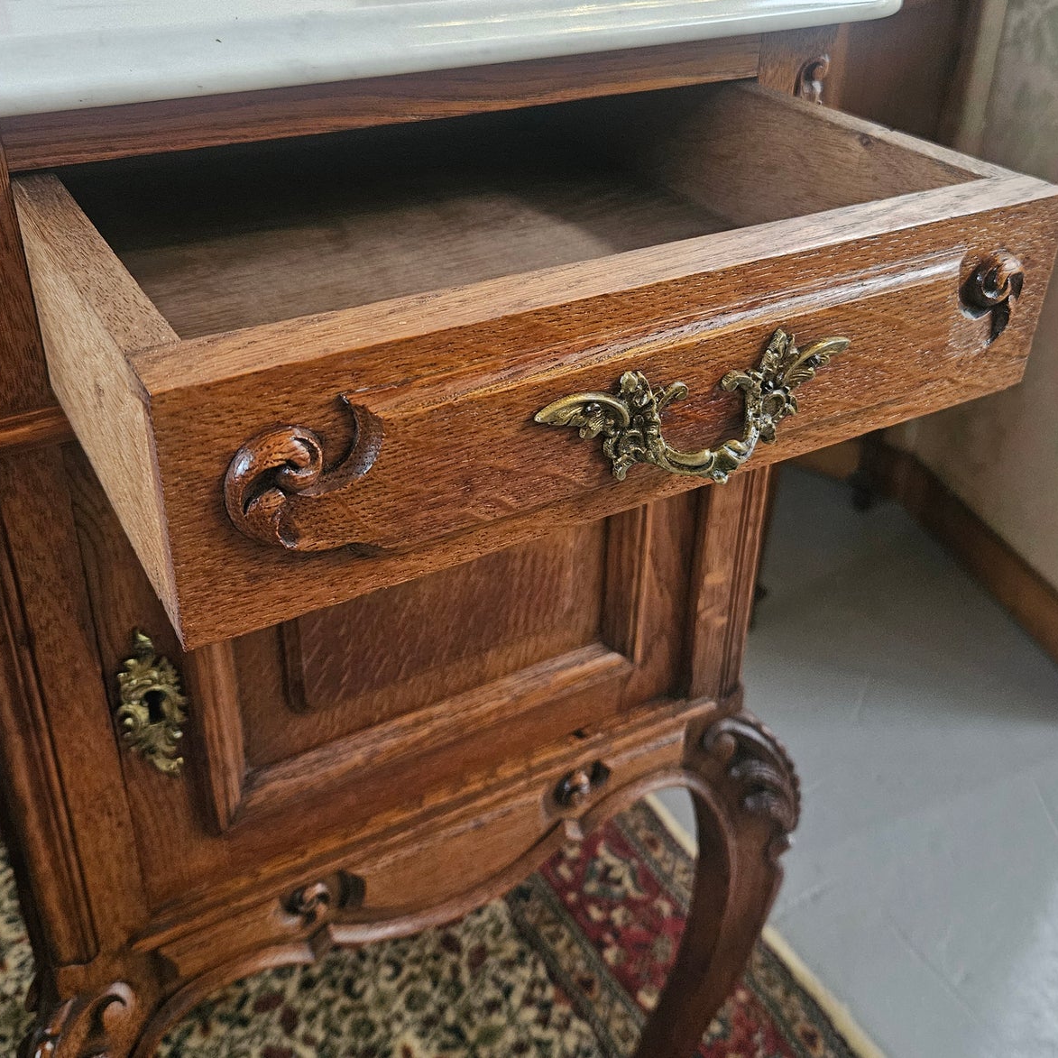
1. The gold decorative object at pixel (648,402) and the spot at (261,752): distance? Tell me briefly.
It comes to 9.7 in.
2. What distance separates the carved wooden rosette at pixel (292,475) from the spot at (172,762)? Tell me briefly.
My estimate is 8.6 in.
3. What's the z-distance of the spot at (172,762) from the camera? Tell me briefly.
Estimated at 29.2 in.
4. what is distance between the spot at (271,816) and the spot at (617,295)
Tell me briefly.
I get 11.7 in.
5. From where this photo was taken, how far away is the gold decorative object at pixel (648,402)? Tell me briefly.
I'd estimate 24.7 in.
